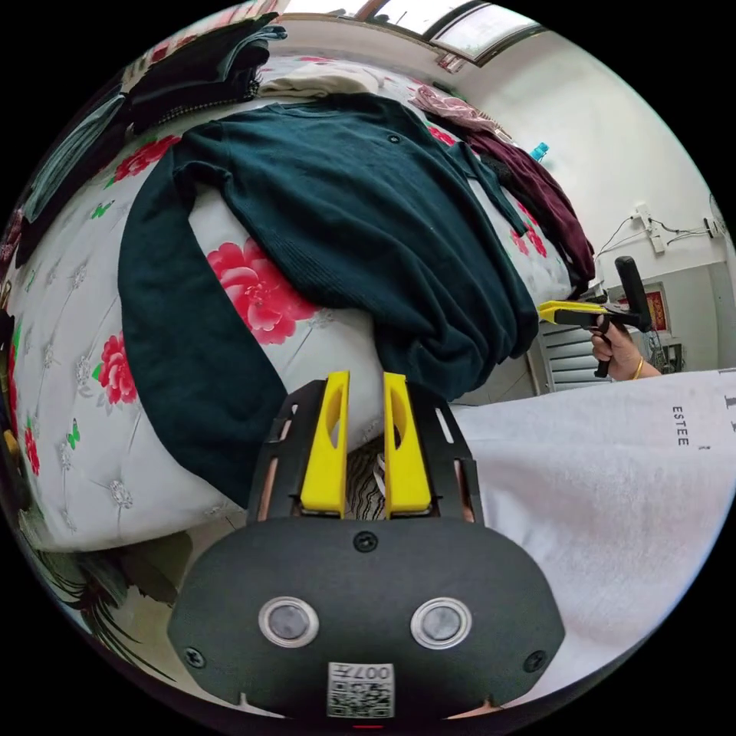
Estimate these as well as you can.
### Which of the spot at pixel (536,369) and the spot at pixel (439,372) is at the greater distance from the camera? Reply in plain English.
The spot at pixel (536,369) is more distant.

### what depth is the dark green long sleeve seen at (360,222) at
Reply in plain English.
Roughly 7.5 in from the viewpoint.

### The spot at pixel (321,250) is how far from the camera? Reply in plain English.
Somewhere near 7.6 in.

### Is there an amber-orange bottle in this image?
Nope

